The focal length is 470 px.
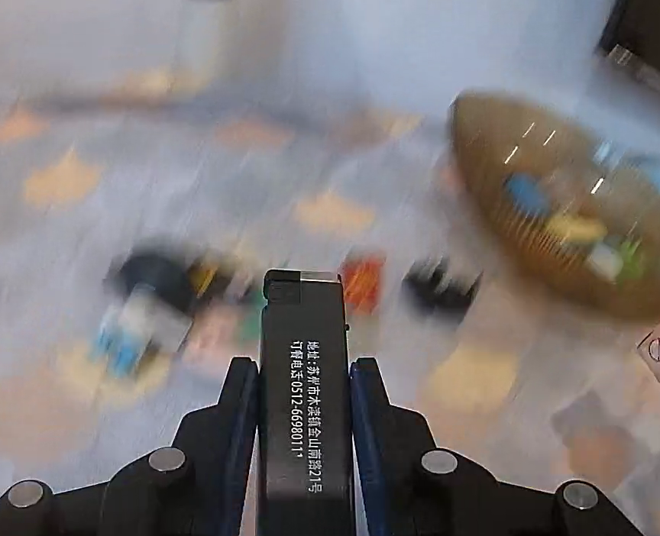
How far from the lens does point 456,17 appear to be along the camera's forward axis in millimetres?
413

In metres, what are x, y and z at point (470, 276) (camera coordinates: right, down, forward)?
(0.098, 0.007, 0.319)

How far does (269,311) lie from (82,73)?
1.289 feet

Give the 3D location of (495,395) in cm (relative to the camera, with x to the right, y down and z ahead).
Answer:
(9.4, 7.2, 24.9)

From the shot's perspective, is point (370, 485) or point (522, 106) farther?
point (522, 106)

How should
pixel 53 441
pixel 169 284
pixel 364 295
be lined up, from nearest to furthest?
pixel 53 441 → pixel 169 284 → pixel 364 295

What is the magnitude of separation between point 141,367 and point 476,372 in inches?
7.13

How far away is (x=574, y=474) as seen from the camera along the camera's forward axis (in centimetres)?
21.9

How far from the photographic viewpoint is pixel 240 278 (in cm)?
25.5

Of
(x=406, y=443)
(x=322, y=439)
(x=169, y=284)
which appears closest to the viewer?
(x=406, y=443)

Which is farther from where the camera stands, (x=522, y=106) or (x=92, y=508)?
(x=522, y=106)

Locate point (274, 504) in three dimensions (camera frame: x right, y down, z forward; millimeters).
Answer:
(-12, 55, 100)

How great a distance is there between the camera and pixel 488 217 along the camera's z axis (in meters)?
0.299

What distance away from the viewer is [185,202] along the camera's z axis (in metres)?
0.286

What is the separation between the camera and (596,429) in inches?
9.62

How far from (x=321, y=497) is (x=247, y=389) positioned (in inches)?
1.24

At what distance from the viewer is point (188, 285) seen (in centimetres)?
21.5

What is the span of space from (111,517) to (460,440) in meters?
0.198

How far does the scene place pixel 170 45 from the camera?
38.9 cm

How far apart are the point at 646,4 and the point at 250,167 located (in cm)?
39.2

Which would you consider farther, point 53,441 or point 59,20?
point 59,20

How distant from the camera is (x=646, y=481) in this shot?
8.74 inches

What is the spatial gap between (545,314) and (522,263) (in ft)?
0.153
